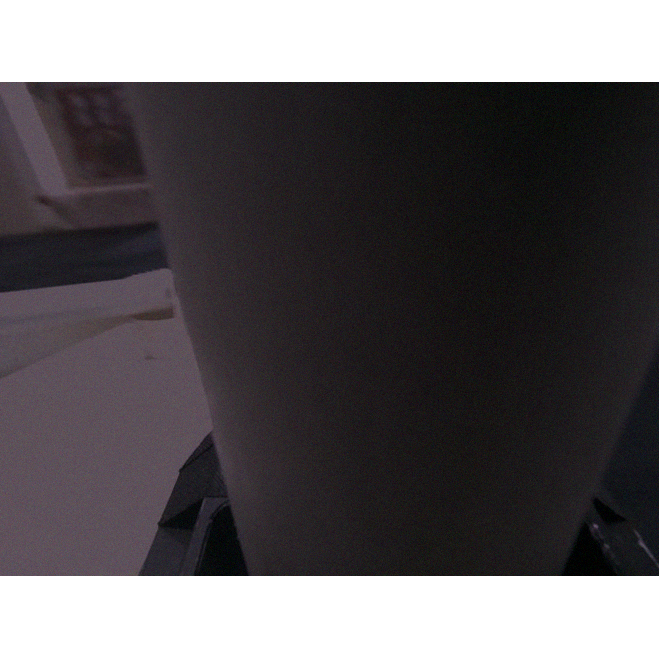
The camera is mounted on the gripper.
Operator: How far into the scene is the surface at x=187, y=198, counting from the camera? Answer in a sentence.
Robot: In camera coordinates, the surface at x=187, y=198 has a depth of 4.6 cm.
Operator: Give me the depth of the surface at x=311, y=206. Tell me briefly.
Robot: The surface at x=311, y=206 is at a depth of 4.2 cm.
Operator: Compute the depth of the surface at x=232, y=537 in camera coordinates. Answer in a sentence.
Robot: Measured from the camera, the surface at x=232, y=537 is 6.5 cm away.
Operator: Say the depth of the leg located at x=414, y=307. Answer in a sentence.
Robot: Relative to the camera, the leg located at x=414, y=307 sits at a depth of 4.4 cm.
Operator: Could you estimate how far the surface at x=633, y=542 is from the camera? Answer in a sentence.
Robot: Looking through the camera, the surface at x=633, y=542 is about 6.1 cm away.
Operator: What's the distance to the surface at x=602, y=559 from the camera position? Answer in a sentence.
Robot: The distance between the lens and the surface at x=602, y=559 is 6.0 cm.
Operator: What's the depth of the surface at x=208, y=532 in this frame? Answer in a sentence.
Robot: From the viewpoint of this photo, the surface at x=208, y=532 is 6.2 cm away.
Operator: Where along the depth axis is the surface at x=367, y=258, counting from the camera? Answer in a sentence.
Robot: Along the camera's viewing axis, the surface at x=367, y=258 is 4.3 cm out.
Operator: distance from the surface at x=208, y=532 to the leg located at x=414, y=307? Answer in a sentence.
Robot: The leg located at x=414, y=307 lies at a distance from the surface at x=208, y=532 of about 4.5 cm.
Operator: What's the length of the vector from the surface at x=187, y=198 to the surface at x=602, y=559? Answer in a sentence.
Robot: Between the surface at x=187, y=198 and the surface at x=602, y=559, the distance is 7.3 cm.
